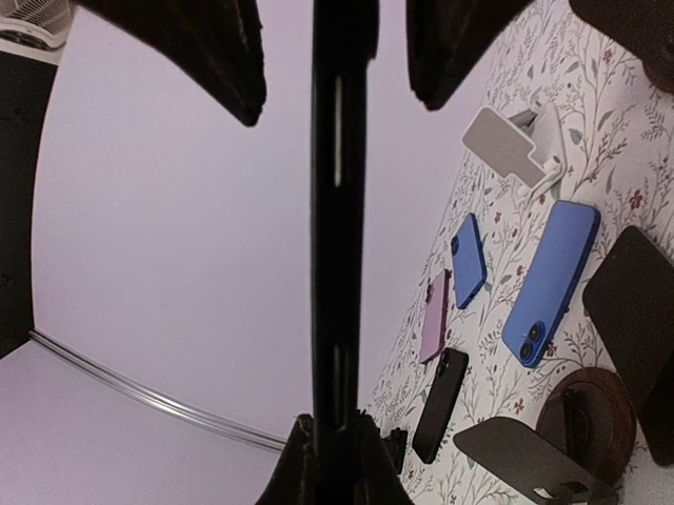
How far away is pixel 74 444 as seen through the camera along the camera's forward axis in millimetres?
550

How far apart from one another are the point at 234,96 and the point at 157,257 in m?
0.75

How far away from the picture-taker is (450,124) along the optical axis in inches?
24.70

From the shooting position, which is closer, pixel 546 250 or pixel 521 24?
pixel 546 250

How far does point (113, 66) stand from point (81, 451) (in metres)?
0.84

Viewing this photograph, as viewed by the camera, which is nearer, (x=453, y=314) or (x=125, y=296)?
(x=453, y=314)

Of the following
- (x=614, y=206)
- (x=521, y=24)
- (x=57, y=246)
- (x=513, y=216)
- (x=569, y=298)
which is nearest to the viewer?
(x=614, y=206)

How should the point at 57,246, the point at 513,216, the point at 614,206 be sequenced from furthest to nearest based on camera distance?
the point at 57,246, the point at 513,216, the point at 614,206

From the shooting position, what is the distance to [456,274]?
0.50 meters

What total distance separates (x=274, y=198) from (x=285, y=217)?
0.04 metres

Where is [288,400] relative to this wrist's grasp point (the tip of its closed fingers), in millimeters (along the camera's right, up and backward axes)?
(-107, -302, -681)

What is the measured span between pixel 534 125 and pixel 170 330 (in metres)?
0.80

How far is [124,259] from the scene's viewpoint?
0.72 m

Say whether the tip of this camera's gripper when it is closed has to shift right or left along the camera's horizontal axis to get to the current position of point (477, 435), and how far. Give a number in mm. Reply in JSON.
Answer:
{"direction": "right", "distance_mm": 82}

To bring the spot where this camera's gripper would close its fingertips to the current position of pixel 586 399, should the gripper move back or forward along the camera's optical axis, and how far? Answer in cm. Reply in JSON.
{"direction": "forward", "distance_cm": 8.4}

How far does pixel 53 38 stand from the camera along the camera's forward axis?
4.611 feet

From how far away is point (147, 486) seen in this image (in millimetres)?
547

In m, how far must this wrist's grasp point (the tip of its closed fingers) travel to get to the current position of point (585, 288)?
0.22

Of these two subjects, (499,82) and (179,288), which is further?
(179,288)

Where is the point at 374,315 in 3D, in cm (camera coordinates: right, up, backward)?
(8.2, -13.8, -71.8)

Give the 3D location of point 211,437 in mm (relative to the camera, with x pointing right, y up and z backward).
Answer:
(-297, -458, -751)

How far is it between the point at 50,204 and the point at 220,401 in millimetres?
654

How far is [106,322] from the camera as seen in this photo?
2.498 feet

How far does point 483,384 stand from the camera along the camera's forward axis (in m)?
0.33

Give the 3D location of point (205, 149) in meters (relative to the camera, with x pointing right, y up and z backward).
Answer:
(-0.253, 0.193, -0.663)

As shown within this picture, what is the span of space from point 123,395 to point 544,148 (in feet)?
3.28

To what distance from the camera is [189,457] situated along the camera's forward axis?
0.67 meters
